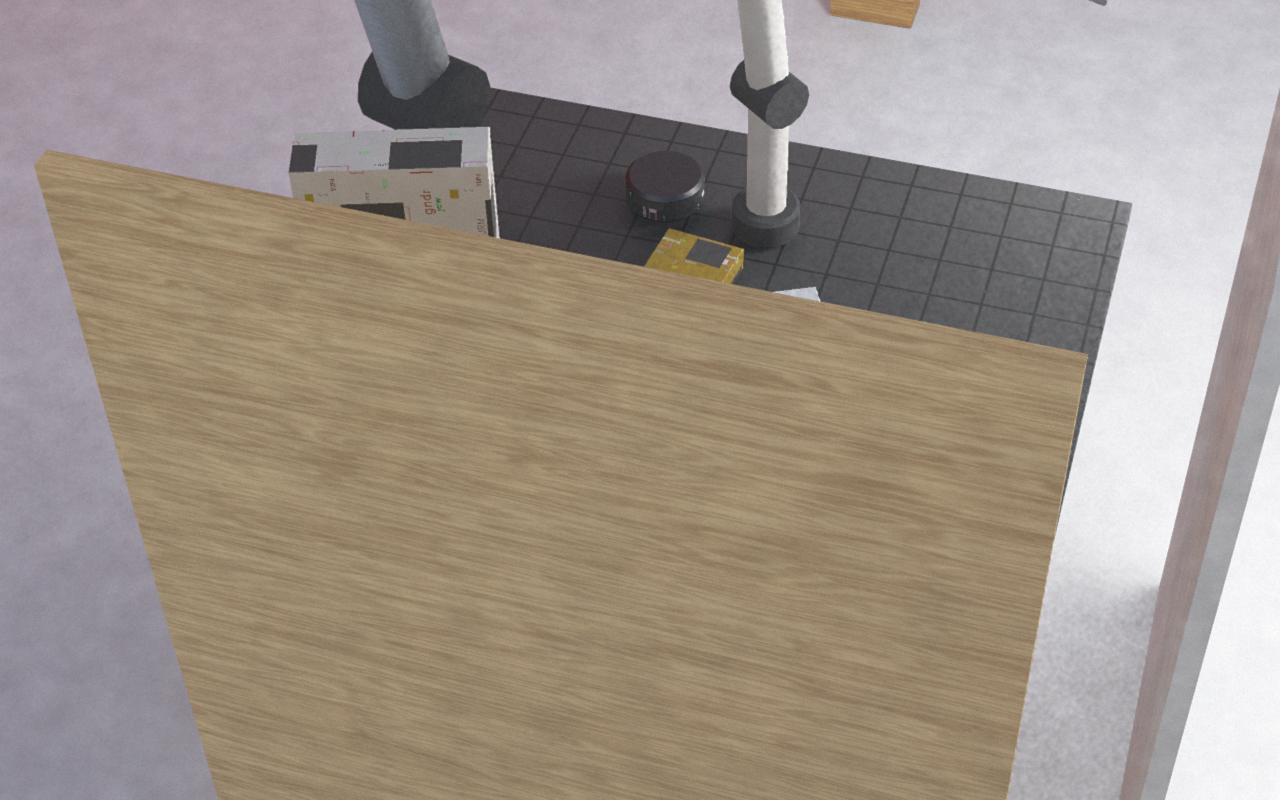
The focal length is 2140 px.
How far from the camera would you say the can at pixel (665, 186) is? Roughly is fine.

2.3 m.

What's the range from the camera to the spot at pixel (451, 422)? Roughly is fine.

1.7 m.

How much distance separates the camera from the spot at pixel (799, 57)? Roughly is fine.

3.5 m.

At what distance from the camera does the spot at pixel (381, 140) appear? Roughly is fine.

1.9 m.

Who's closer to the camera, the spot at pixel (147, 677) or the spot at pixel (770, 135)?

The spot at pixel (770, 135).

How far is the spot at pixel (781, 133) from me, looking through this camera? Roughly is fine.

2.2 m.

